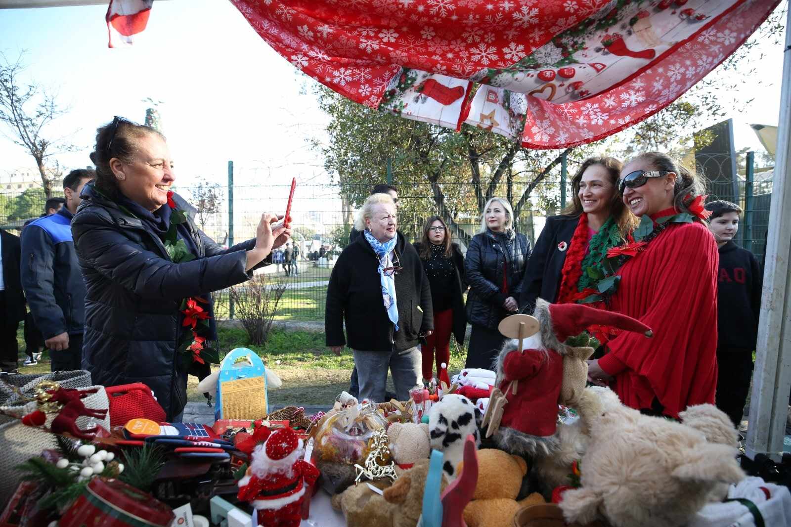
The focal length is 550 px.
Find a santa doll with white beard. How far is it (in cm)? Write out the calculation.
Location: (544, 374)
Opposite edges: (502, 449), (582, 305)
Span in the image = sqrt((582 - 502)^2 + (449 - 305)^2) = 165 px
Real span ≈ 30.9 cm
Distance from the camera = focal length * real span / span in the image = 550 * 30.9 / 165 = 103.0 cm
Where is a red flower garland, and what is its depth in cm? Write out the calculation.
Location: (192, 310)
Opposite edges: (171, 192), (199, 362)
Span in the image = sqrt((199 - 171)^2 + (362 - 192)^2) = 172 px
Real span ≈ 50.0 cm
Distance from the camera = focal length * real span / span in the image = 550 * 50.0 / 172 = 159.9 cm
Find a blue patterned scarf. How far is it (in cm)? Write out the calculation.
Location: (383, 277)
Opposite edges: (370, 232), (396, 330)
Span in the image = sqrt((396 - 370)^2 + (330 - 232)^2) = 101 px
Real span ≈ 51.4 cm
Distance from the camera = focal length * real span / span in the image = 550 * 51.4 / 101 = 279.9 cm
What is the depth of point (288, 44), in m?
1.347
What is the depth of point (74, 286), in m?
2.669
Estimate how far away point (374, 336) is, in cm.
272.0
